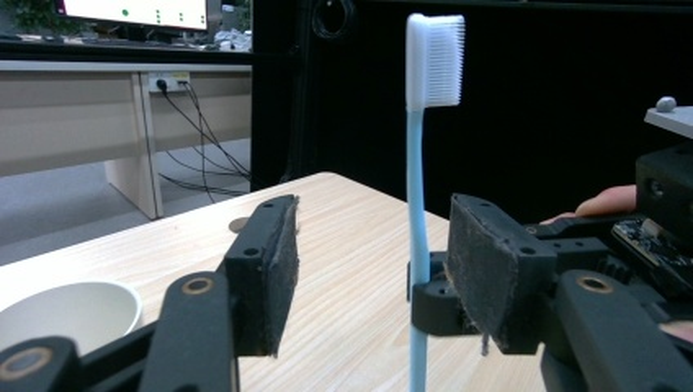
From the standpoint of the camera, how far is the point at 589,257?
0.156 m

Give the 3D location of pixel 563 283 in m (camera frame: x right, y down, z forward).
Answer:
(0.040, 0.016, 0.065)

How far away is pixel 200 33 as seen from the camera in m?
1.612

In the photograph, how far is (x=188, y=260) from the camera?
393mm

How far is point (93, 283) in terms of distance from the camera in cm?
21.2

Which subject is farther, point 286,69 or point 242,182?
point 242,182

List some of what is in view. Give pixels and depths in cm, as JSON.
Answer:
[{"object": "toothbrush", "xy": [419, 213], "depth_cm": 13.6}, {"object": "cup", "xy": [69, 314], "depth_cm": 21.1}]

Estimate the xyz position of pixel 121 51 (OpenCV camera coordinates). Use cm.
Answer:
(-55.3, -35.7, 87.2)

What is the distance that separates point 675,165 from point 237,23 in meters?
4.078

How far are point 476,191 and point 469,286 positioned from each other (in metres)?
1.076

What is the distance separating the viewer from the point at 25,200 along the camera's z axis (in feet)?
5.138

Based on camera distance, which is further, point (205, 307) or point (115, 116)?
point (115, 116)

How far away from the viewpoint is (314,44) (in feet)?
3.978

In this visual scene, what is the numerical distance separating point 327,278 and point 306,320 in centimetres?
6.8

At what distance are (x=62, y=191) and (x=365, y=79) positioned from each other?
1.529 metres

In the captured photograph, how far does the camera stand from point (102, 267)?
36.7 cm

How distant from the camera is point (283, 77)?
1.277 meters

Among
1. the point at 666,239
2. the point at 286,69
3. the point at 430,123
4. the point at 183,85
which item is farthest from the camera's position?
the point at 183,85
